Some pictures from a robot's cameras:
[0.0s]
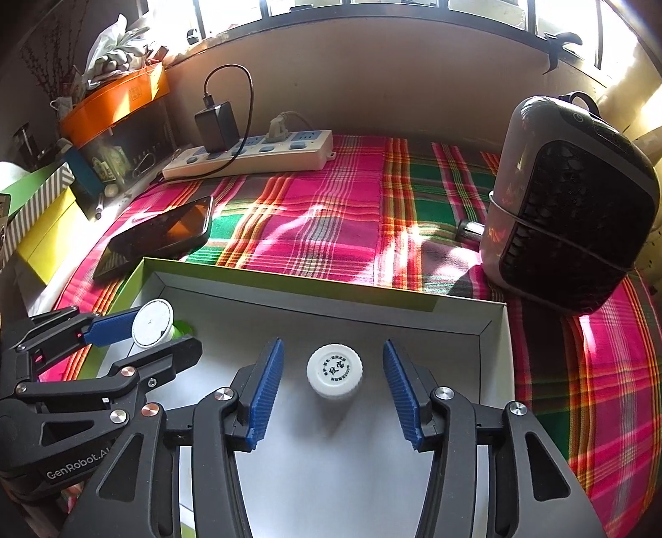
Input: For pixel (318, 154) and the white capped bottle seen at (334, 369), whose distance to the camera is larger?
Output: I'd go with pixel (318, 154).
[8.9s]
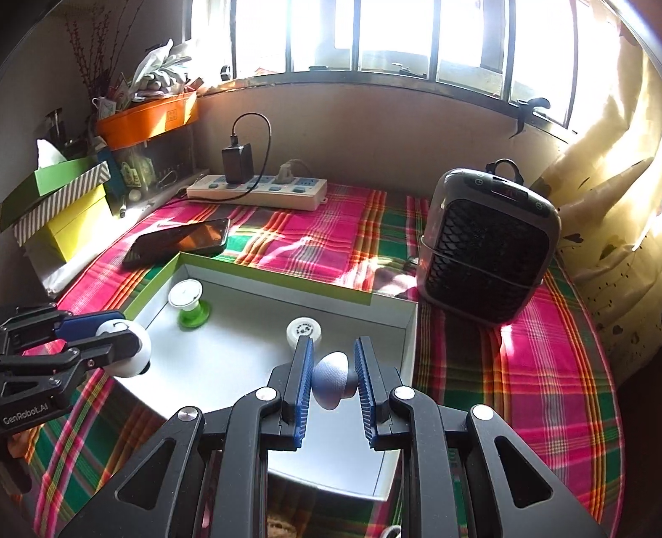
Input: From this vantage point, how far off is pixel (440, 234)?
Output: Estimated at 197mm.
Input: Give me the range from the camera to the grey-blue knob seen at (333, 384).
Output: It's about 94mm away.
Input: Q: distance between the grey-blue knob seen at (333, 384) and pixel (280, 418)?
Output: Roughly 29mm.
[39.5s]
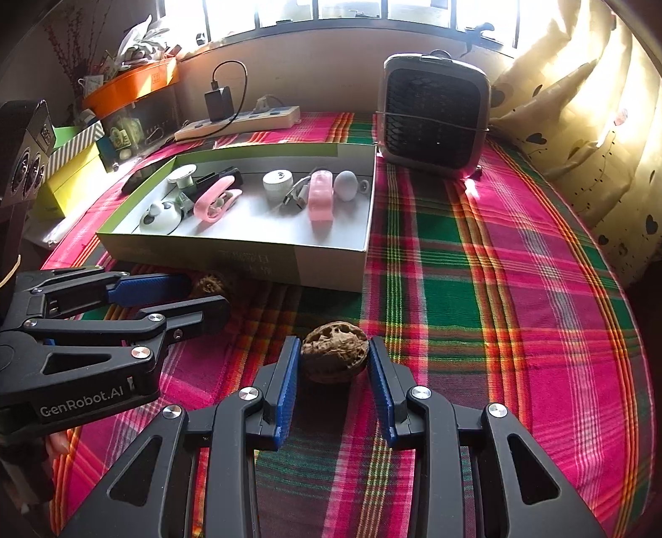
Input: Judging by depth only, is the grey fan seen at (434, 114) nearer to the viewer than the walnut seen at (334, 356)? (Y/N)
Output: N
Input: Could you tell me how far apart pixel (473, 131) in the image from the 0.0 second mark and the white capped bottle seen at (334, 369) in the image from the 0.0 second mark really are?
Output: The distance is about 391mm.
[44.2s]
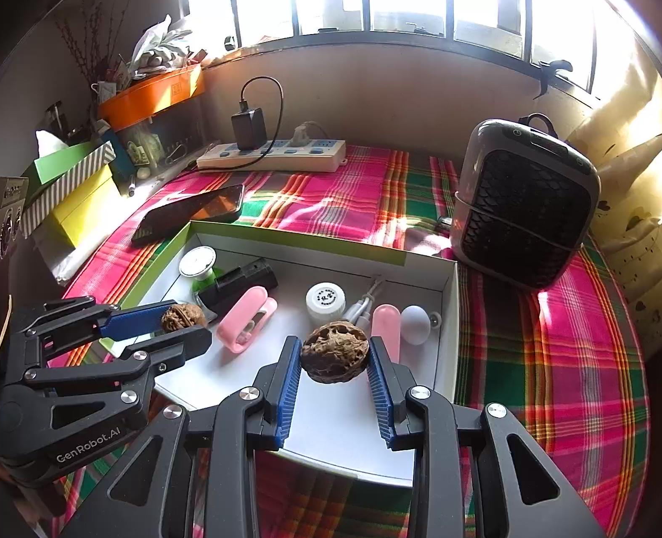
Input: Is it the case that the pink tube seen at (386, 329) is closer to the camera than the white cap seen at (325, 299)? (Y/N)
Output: Y
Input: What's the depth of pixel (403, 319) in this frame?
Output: About 156mm.
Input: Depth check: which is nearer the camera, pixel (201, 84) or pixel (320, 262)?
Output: Pixel (320, 262), I think.
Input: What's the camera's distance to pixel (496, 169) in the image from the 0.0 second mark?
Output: Close to 274mm.
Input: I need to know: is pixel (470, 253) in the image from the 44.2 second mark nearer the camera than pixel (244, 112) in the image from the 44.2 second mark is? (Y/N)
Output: Y
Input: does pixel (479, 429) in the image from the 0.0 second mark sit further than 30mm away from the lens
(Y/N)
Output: Y
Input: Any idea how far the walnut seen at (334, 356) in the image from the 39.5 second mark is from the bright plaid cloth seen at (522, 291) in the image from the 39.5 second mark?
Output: The distance is about 147mm.
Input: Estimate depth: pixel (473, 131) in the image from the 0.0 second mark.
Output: 314mm, roughly.
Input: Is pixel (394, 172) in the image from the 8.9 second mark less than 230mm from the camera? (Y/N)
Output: N
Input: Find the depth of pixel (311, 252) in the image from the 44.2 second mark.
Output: Pixel (311, 252) in the image from the 44.2 second mark sits about 205mm away.
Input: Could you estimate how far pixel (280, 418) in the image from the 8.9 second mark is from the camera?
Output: The camera is 71mm from pixel (280, 418) in the image from the 8.9 second mark.
